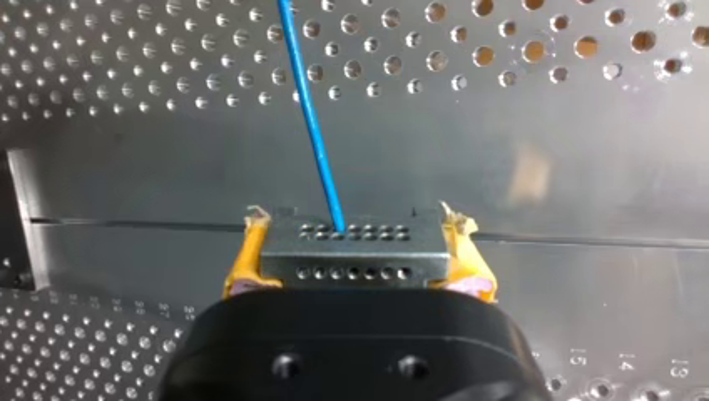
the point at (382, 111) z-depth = 24.1 cm
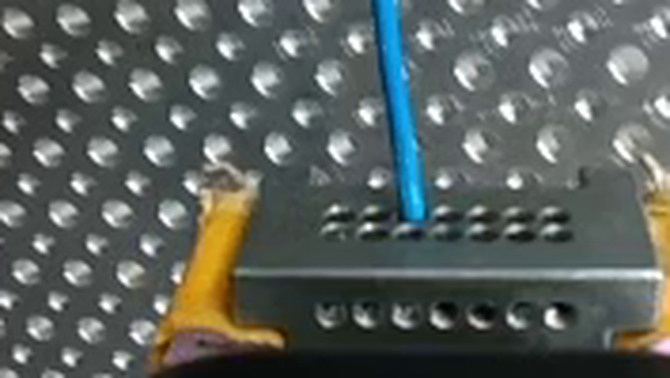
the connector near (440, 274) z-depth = 10.9 cm
